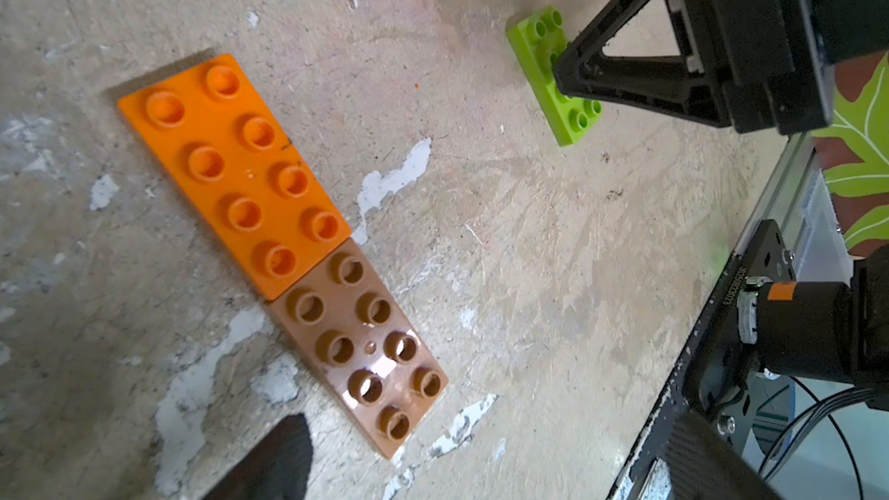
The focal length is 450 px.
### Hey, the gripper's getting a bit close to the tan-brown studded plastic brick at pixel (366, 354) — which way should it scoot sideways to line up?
left

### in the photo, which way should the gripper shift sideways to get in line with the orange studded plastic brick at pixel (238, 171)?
left

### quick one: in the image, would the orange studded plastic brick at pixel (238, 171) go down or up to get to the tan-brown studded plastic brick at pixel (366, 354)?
down

